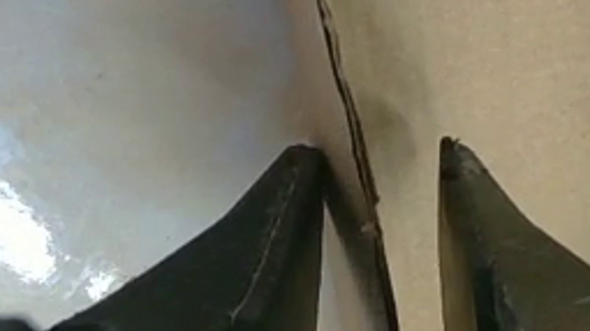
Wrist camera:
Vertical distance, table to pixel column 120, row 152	0.0 centimetres
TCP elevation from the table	1.5 centimetres
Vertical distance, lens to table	14.3 centimetres
